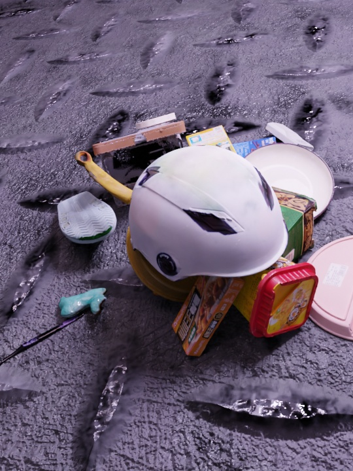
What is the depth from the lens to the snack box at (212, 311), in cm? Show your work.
Opposite edges: (233, 277), (186, 355)
Real size parallel to the image plane ≈ 14.2 cm
Size in pixels = sqrt((233 - 186)^2 + (355 - 277)^2) = 91 px
Focal length ≈ 600 px
Depth = focal length * real size / size in pixels = 600 * 14.2 / 91 = 93.6 cm
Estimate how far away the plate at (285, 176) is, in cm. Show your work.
Opposite edges: (252, 151), (327, 207)
Real size parallel to the image plane ≈ 18.1 cm
Size in pixels = sqrt((327 - 252)^2 + (207 - 151)^2) = 94 px
Depth = focal length * real size / size in pixels = 600 * 18.1 / 94 = 115.5 cm
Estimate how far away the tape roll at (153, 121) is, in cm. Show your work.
Opposite edges: (135, 127), (175, 115)
Real size parallel to the image plane ≈ 8.8 cm
Size in pixels = sqrt((175 - 135)^2 + (127 - 115)^2) = 42 px
Depth = focal length * real size / size in pixels = 600 * 8.8 / 42 = 125.7 cm
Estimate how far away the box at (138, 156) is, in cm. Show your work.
Opposite edges: (93, 160), (186, 129)
Real size parallel to the image plane ≈ 20.0 cm
Size in pixels = sqrt((186 - 93)^2 + (160 - 129)^2) = 98 px
Depth = focal length * real size / size in pixels = 600 * 20.0 / 98 = 122.4 cm
